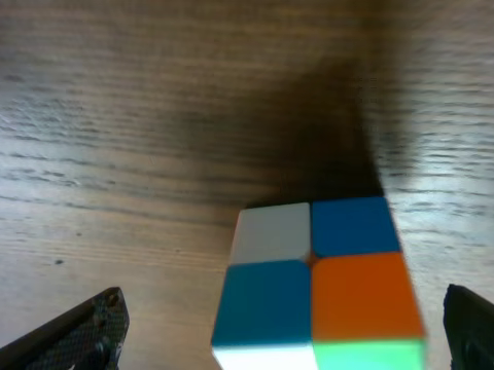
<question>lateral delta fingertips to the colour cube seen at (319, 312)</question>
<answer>1.1 cm right</answer>
